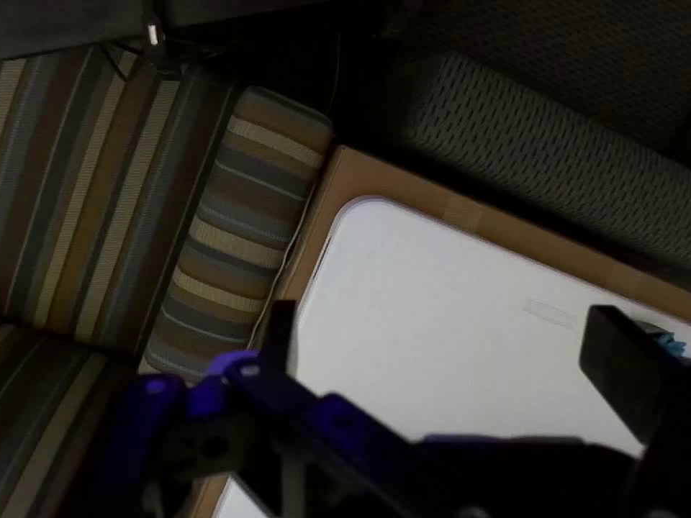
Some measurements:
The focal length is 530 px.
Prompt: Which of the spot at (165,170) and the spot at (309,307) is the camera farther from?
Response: spot at (165,170)

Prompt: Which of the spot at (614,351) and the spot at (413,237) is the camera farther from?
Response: spot at (413,237)

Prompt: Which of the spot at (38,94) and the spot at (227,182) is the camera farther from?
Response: spot at (38,94)

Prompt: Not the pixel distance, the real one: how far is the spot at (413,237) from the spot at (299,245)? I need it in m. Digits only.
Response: 0.145

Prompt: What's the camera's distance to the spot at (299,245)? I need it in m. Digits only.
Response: 0.671

